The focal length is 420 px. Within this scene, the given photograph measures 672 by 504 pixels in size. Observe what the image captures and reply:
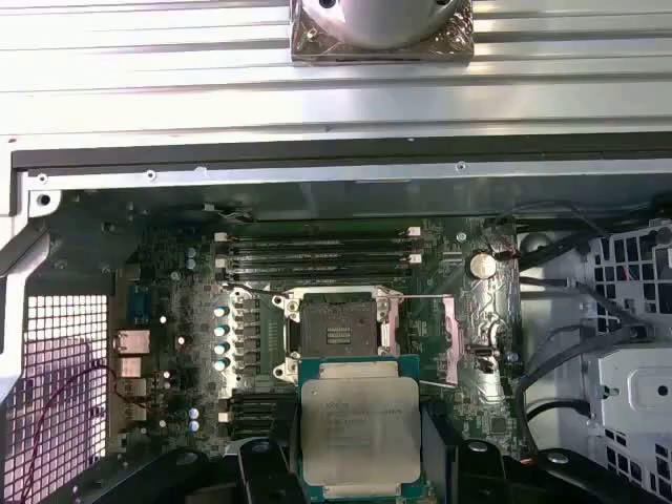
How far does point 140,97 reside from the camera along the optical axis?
35.6 cm

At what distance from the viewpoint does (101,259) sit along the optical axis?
25.8 cm

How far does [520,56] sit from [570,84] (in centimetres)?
4.9

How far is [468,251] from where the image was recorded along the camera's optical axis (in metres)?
0.329

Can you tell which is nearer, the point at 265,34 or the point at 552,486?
the point at 552,486

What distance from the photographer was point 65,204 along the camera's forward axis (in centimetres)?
20.3

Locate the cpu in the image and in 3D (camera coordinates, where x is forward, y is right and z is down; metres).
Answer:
(359,425), at (0.153, 0.010, 0.062)

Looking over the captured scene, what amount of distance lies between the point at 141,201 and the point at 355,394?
0.187 m

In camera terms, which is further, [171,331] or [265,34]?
[265,34]

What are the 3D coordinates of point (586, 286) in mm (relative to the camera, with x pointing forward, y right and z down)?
(330, 202, 23)

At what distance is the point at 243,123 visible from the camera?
0.354 m

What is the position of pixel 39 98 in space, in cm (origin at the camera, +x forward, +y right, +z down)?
(35.6, -25.4, -13.7)

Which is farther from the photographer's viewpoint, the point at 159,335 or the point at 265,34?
the point at 265,34

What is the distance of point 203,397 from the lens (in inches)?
12.75

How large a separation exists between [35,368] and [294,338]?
0.543 ft

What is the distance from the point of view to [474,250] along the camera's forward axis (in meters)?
0.328

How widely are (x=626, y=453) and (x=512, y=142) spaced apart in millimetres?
262

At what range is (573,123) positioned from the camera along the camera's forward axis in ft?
1.144
